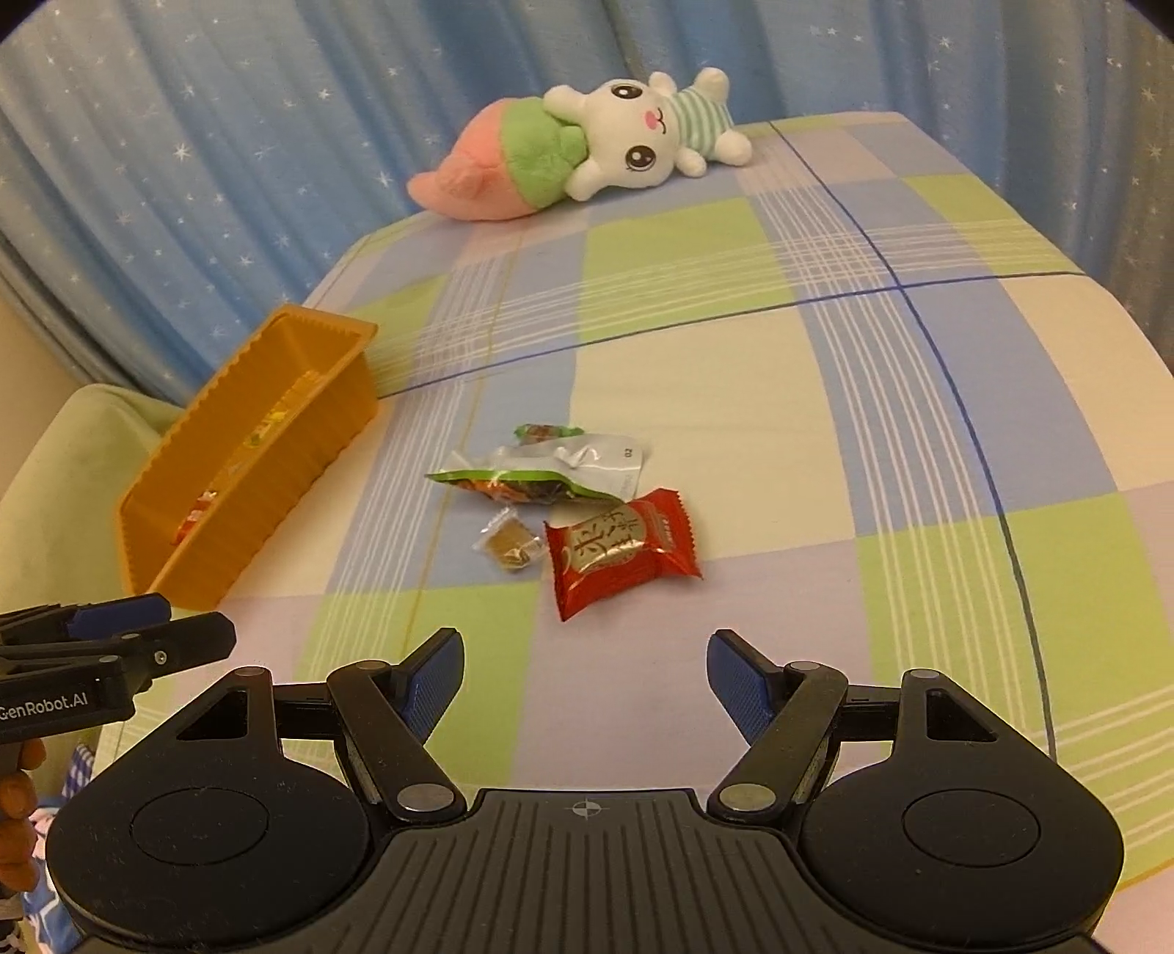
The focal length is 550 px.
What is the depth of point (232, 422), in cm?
45.1
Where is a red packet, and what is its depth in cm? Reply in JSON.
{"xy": [624, 553], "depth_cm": 22.3}
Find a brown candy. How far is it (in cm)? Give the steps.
Pixel: (509, 547)
Opposite edges: (493, 560), (527, 526)
Size in the image = sqrt((527 - 493)^2 + (560 - 526)^2) = 48 px
Actual size ≈ 2.4 cm
Depth = focal length * actual size / size in the image = 550 * 2.4 / 48 = 27.5 cm
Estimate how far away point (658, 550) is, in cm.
22.1
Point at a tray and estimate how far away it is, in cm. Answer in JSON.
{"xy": [243, 470], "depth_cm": 31.1}
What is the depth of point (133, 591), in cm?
29.1
